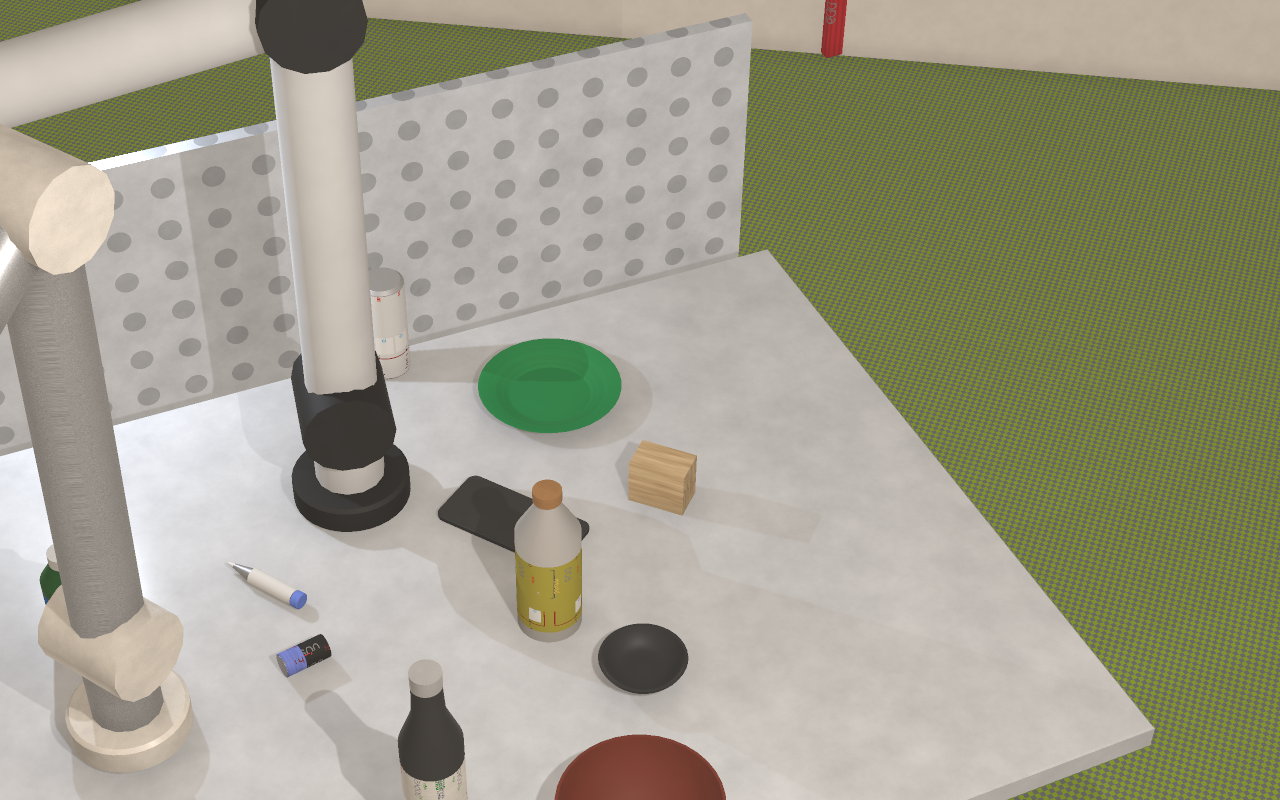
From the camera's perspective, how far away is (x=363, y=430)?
7.106 feet

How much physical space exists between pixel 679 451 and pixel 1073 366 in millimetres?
1786

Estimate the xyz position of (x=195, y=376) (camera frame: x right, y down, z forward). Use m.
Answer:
(-0.544, -0.029, 2.505)

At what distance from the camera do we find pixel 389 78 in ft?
15.02

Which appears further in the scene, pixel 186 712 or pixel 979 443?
pixel 979 443

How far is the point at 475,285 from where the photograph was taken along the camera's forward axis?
260.3 centimetres

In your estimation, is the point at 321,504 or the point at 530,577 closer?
the point at 530,577

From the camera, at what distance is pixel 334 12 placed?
1.83 m

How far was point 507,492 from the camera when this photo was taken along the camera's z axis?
90.08 inches

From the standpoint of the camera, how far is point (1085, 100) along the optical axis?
455.4 centimetres

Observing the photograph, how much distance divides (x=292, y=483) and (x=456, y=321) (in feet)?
1.45

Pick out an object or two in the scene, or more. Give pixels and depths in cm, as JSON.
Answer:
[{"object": "block", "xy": [662, 477], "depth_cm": 225.0}, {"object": "can", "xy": [390, 321], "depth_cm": 237.9}]

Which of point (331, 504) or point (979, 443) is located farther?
point (979, 443)

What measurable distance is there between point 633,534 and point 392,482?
27.2 centimetres

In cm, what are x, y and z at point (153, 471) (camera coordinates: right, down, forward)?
(-55.1, 8.1, 231.6)

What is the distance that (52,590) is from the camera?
2063 mm

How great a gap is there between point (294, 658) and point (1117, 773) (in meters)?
1.56

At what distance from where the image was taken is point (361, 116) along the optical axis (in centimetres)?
236.9
